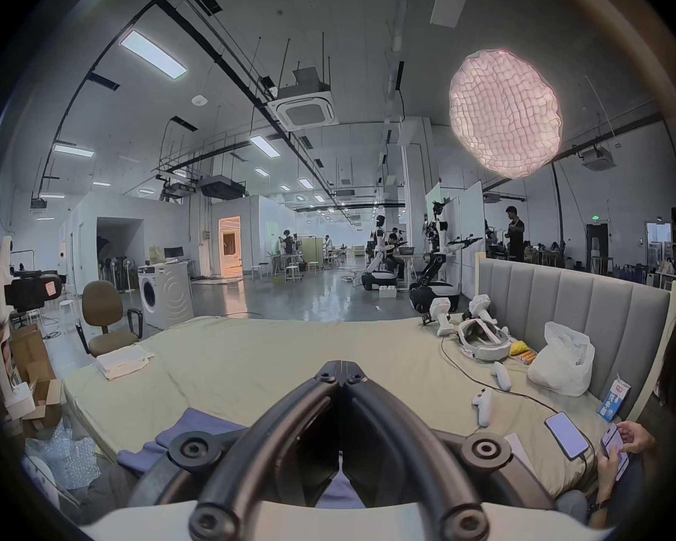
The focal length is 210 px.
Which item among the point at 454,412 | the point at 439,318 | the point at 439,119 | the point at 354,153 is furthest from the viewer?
the point at 354,153

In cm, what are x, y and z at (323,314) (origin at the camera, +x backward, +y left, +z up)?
(-299.4, 21.6, -64.0)

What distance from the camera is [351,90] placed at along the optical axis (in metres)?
4.279

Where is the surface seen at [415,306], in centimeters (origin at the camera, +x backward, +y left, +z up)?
(-279.2, -108.3, -49.6)

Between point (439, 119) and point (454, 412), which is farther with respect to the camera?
point (439, 119)

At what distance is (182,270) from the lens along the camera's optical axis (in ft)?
7.858

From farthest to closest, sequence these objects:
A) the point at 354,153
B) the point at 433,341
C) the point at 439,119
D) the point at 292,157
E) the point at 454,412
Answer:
the point at 354,153 → the point at 292,157 → the point at 439,119 → the point at 433,341 → the point at 454,412

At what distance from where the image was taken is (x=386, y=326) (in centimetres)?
115.0

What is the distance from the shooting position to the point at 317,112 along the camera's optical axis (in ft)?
9.547

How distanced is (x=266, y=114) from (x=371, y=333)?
4.259 meters

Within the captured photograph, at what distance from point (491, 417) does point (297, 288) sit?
475.3 centimetres

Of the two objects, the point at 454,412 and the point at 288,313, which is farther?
the point at 288,313

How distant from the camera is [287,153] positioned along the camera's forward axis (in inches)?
258.81

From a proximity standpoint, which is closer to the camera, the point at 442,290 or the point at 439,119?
the point at 442,290

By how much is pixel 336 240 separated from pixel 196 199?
18.276 ft

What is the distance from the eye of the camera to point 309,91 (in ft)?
8.072

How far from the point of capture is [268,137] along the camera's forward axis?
14.211 feet

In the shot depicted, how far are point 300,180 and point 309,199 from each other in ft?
2.746

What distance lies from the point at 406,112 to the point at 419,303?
598.9 centimetres

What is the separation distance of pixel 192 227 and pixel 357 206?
6.260 metres

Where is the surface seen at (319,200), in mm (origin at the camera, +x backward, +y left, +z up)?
(-7930, 747, 2732)

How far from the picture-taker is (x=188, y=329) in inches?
42.48

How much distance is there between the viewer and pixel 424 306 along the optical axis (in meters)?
2.672
